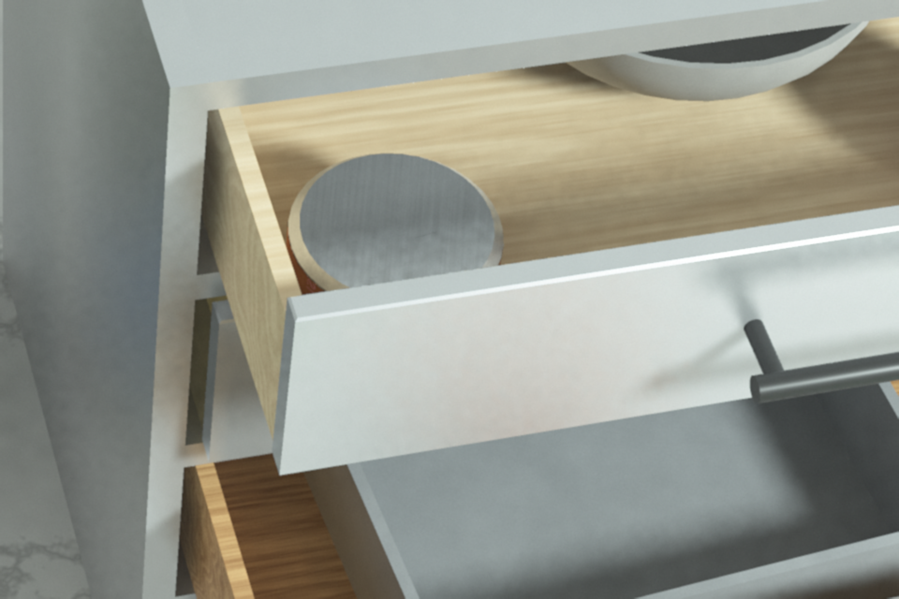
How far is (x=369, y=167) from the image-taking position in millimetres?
1330

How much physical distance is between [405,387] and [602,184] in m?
0.176

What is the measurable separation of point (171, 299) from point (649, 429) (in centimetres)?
32.5

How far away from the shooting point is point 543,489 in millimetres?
1553

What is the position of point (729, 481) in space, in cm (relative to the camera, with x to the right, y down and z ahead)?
(13.1, 8.5, 156.8)

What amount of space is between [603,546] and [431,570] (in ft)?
0.268

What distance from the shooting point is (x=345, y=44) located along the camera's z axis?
127.2 cm

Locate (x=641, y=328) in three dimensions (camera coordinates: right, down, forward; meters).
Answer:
(0.072, 0.011, 1.264)

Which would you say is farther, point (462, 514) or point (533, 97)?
point (462, 514)

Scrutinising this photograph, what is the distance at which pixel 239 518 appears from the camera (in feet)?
5.015

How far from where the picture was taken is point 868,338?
1.311 m

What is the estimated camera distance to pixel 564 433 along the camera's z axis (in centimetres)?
157.6

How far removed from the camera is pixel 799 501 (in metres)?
1.564

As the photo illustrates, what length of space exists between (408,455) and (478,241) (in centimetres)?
26.8

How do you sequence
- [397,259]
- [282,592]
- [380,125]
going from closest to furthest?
1. [397,259]
2. [380,125]
3. [282,592]

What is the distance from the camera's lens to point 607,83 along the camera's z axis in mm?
1424

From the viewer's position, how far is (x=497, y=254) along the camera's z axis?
1310 mm

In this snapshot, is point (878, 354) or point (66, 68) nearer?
point (878, 354)

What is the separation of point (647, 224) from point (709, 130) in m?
0.063

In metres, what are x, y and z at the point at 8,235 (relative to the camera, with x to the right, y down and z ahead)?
(-0.230, -0.033, 1.745)

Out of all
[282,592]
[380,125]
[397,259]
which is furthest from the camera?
[282,592]

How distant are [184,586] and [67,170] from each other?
7.70 inches

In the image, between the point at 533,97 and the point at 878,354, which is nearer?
the point at 878,354
